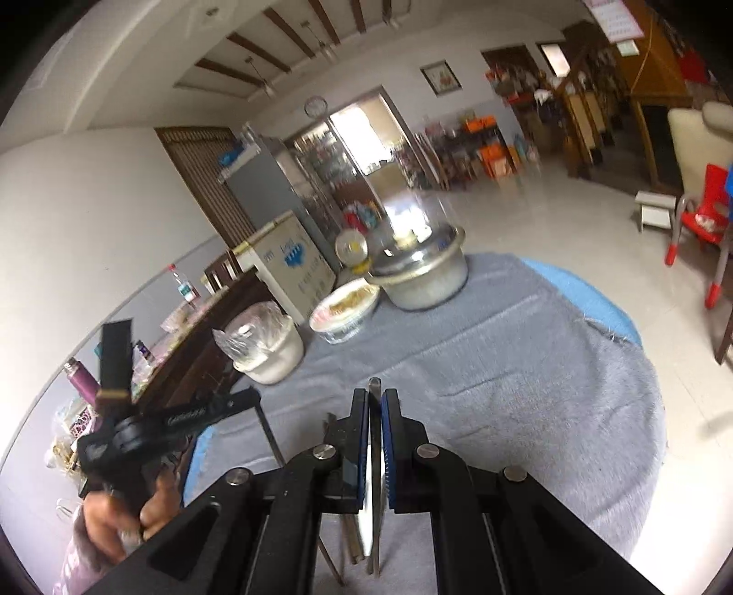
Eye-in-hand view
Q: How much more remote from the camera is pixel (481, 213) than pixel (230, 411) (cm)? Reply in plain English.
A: 230.6 cm more distance.
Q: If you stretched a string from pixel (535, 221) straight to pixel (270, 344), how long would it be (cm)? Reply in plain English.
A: Somewhere around 216.6 cm.
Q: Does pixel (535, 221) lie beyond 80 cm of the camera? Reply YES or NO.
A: YES.
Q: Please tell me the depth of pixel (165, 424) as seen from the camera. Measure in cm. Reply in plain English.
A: Roughly 13.0 cm from the viewpoint.
